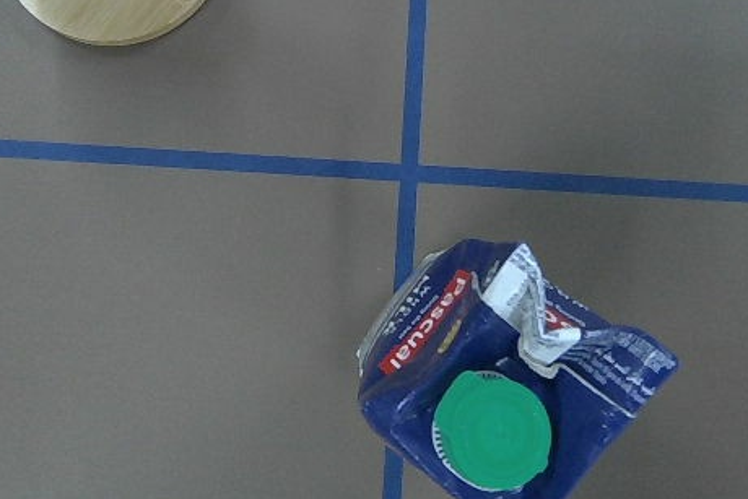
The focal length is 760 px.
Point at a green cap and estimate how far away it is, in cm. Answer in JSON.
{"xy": [491, 428], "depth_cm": 21.0}
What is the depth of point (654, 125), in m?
0.419
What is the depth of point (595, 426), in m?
0.212
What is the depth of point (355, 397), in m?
0.401
